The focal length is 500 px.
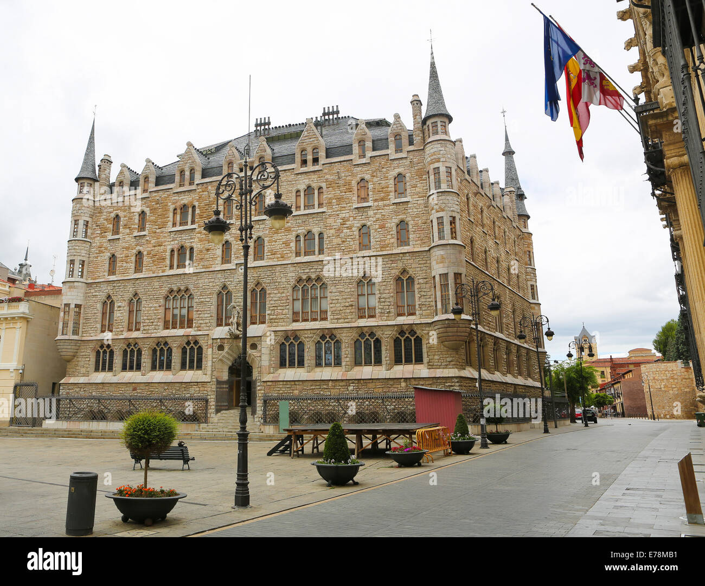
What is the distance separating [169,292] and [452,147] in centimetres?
2197

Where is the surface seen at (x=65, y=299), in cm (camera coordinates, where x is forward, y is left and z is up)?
(3722, 2154, -47)

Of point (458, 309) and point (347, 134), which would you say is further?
point (347, 134)

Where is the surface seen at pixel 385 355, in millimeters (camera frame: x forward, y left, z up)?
(29953, -2017, -3756)

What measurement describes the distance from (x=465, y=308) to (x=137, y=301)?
77.9ft

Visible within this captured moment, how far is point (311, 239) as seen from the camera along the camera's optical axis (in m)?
33.2

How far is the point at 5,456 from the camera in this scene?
59.7ft

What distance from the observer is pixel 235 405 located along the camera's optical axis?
3422 cm

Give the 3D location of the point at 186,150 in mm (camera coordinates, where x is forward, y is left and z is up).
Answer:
(37938, 12691, 10905)

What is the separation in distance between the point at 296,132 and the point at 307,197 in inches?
422

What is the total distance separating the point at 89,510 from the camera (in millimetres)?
6902

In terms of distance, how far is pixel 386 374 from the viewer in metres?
29.3

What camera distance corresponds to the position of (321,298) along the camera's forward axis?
32219 mm

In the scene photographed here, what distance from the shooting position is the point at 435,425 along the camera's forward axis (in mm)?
18266

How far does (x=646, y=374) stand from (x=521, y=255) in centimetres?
3099

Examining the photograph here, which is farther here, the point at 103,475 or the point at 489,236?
the point at 489,236

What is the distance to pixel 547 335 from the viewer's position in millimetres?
28188

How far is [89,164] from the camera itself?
3912 cm

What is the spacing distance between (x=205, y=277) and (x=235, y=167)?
8224 mm

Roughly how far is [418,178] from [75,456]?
23.6 meters
